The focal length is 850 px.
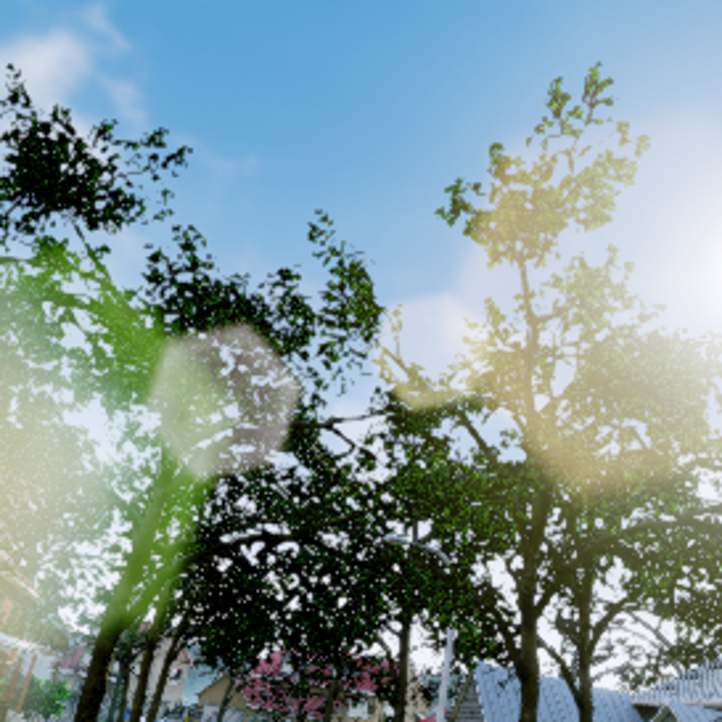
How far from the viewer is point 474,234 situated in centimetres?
1661

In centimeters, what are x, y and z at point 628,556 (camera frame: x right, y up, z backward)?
(707, -523, -2261)

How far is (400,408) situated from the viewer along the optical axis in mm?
18591

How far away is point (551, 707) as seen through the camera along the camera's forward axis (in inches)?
1482

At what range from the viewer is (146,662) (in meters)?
37.9

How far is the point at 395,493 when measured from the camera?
1392 centimetres

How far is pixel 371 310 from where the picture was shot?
21.3 meters

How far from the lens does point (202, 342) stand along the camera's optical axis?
1296 cm

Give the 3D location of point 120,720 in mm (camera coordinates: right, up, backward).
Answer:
(-16529, -24641, -57082)

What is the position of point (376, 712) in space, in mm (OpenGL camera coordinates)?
(1289, -31095, -74218)

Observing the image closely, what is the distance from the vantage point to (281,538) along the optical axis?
1420cm

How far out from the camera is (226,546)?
47.3 ft
